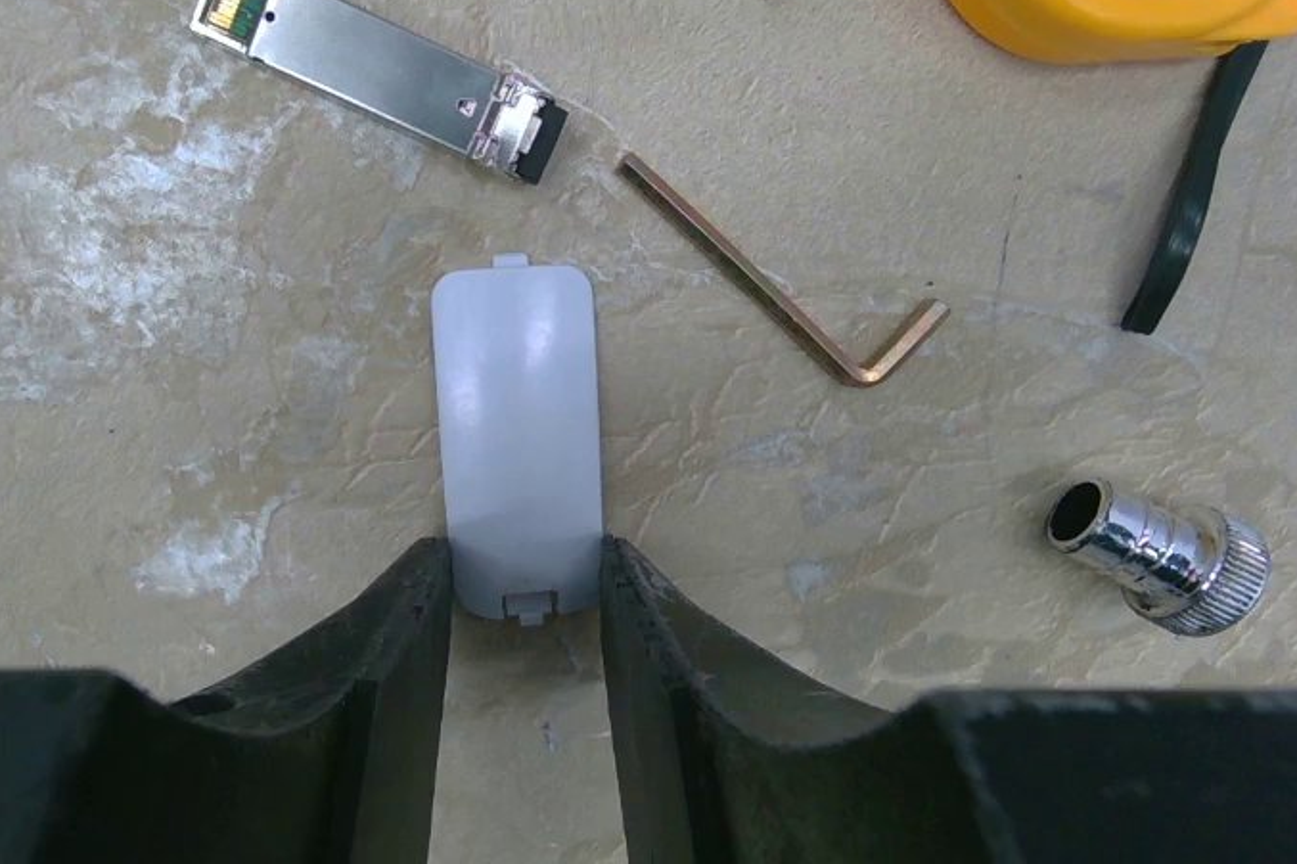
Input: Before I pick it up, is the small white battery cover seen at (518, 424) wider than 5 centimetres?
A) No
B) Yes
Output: A
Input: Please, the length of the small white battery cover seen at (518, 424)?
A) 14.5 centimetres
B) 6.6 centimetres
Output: B
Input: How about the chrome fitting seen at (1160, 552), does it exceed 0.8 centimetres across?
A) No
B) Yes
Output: B
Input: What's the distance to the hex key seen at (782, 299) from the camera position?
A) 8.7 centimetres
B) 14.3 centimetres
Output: B
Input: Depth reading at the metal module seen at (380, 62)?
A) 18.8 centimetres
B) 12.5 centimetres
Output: B
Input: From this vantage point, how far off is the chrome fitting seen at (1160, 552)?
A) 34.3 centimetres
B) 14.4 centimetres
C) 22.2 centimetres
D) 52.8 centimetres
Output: B
